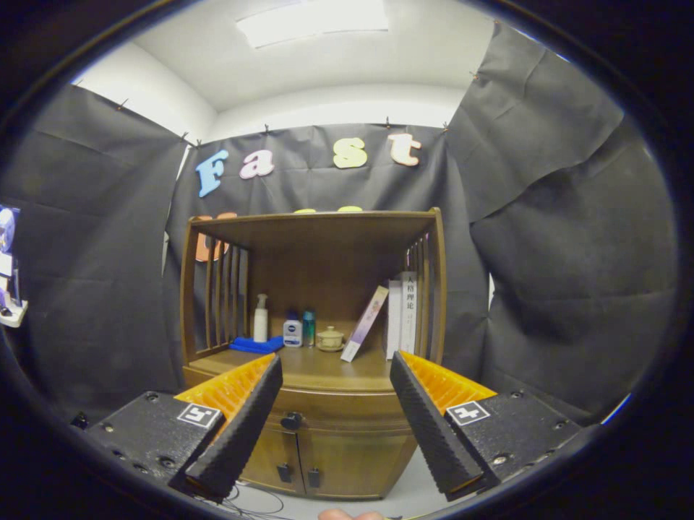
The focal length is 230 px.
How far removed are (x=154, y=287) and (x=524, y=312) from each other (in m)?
1.798

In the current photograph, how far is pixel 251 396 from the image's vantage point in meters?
0.088

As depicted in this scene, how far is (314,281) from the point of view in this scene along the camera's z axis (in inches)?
29.72

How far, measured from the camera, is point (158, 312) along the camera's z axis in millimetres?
978

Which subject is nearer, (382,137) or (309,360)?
(309,360)

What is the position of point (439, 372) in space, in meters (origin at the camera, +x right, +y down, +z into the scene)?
(0.053, 0.073, 0.110)

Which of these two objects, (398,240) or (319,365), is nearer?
(319,365)

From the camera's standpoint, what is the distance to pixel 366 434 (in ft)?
1.090

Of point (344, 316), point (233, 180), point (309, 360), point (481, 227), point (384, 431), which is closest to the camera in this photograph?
point (384, 431)

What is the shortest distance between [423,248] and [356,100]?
210.9 centimetres

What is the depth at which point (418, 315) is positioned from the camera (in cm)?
53.2

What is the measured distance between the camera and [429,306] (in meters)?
0.479

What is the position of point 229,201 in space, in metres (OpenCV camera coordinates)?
(-0.699, -0.410, 1.226)

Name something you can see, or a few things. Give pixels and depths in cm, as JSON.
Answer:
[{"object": "closed drawer", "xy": [330, 419], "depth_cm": 34.7}, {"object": "wooden cabinet", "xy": [313, 347], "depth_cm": 69.5}]

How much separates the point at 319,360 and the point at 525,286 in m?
0.751

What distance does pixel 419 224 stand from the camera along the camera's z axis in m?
0.475

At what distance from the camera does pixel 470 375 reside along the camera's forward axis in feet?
2.703

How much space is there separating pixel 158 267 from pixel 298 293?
3.235 feet
